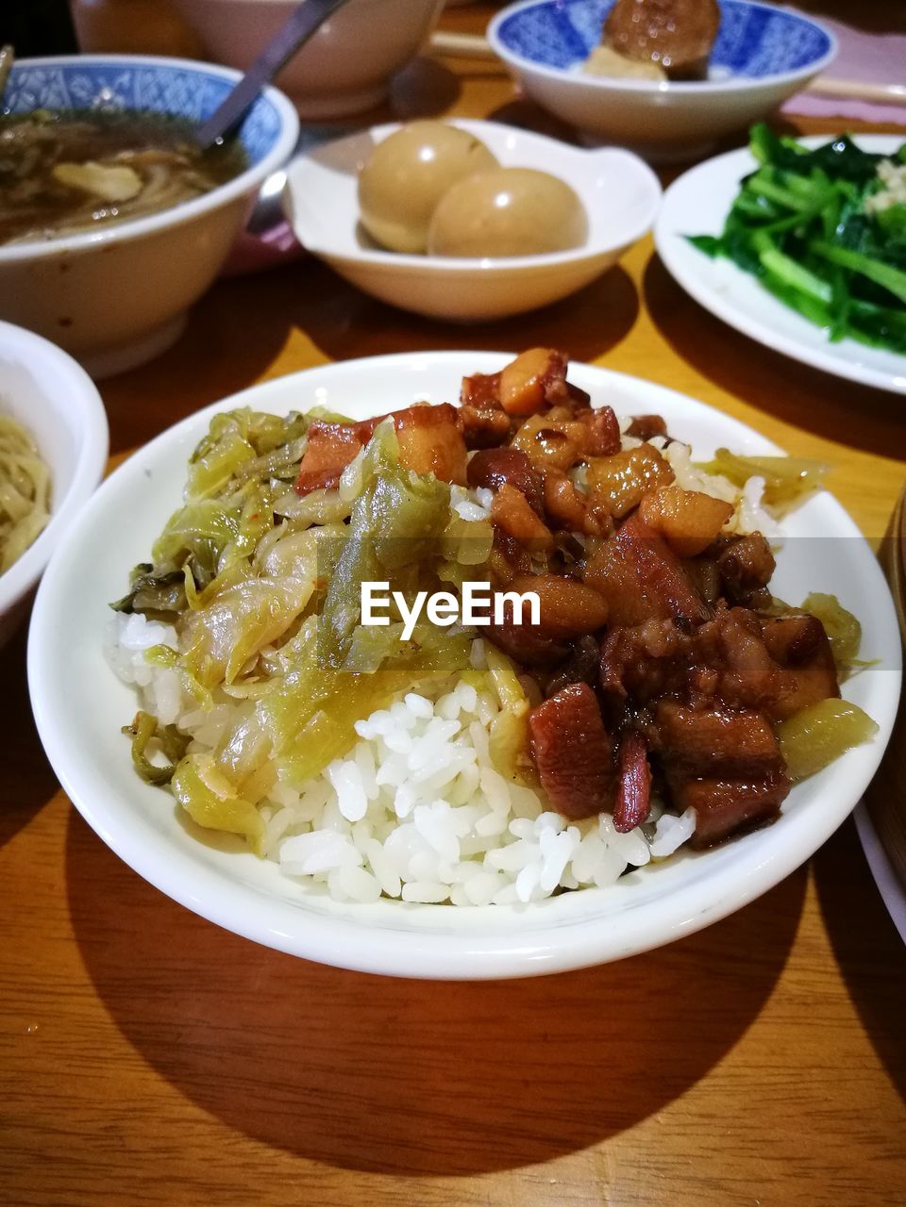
Does the small white bowl of eggs @ column 469, row 215 lie beyond 6 inches of the camera? (yes/no)
Yes.

Does the shredded pickled vegetable @ column 773, row 474 lie beyond 6 inches of the camera? (yes/no)
Yes.

Does the diced braised pork @ column 412, row 436 lie beyond 4 inches of the camera? (yes/no)
Yes.

Does the spot at column 99, row 176 lie beyond 30 inches of the camera? (yes/no)
No.

Does the glazed dark brown meat @ column 634, row 612 lie beyond 5 inches of the camera? (yes/no)
Yes.

Does the spot at column 440, row 646 lie beyond 4 inches of the camera? (yes/no)
Yes.

What's the range from the camera to the white steamed rice @ column 429, row 774? Measure in inches. Number only.
8.5

What's the depth to the spot at column 872, row 941? Measure in inches. Number only.
8.8

